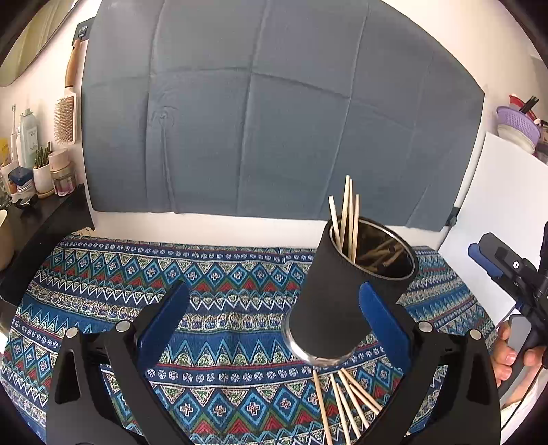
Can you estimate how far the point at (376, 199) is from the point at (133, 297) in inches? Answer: 22.9 inches
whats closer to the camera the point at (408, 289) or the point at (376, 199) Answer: the point at (408, 289)
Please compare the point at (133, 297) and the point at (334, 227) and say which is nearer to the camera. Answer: the point at (334, 227)
